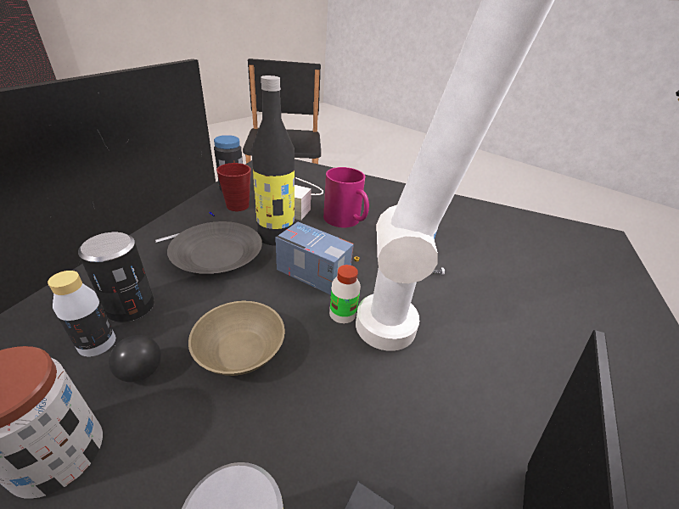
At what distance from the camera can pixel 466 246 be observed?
752mm

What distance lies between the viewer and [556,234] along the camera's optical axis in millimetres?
824

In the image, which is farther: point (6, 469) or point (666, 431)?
point (666, 431)

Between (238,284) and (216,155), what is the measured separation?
14.25 inches

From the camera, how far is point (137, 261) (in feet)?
1.59

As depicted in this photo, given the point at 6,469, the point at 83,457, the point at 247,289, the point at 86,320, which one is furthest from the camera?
the point at 247,289

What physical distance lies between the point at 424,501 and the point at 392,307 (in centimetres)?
22.0

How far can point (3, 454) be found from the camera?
0.28m

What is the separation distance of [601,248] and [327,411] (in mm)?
736

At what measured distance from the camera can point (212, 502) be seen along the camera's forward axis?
25.3 centimetres

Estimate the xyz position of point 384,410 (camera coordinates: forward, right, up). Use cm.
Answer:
(43.7, 5.7, -19.6)

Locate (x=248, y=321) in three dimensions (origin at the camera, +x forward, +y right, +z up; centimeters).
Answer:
(51.8, -13.6, -10.1)

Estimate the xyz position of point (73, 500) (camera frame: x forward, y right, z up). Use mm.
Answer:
(338, -259, -239)

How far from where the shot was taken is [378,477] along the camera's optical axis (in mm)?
375

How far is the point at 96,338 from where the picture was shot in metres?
0.46

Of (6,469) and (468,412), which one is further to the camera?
(468,412)

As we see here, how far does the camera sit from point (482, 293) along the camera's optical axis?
2.074 ft

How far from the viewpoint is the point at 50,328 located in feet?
1.63

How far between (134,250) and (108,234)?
0.154ft

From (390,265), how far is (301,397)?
0.664ft

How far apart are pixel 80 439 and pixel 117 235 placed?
0.26 meters

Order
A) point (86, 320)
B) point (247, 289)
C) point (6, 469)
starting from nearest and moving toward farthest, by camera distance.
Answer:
point (6, 469) < point (86, 320) < point (247, 289)
